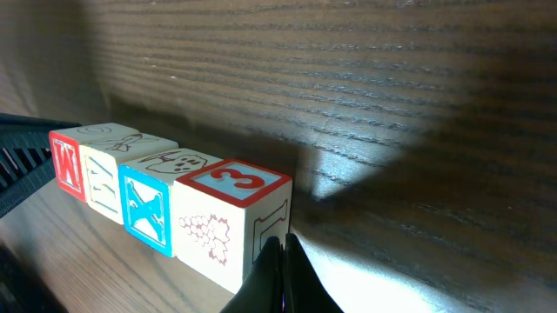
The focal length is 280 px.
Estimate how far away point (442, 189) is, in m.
0.076
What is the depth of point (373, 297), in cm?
9.4
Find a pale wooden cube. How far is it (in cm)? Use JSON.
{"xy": [231, 196], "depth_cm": 8.3}
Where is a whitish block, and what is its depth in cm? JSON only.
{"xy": [109, 151], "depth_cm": 11.2}
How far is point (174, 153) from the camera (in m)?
0.119
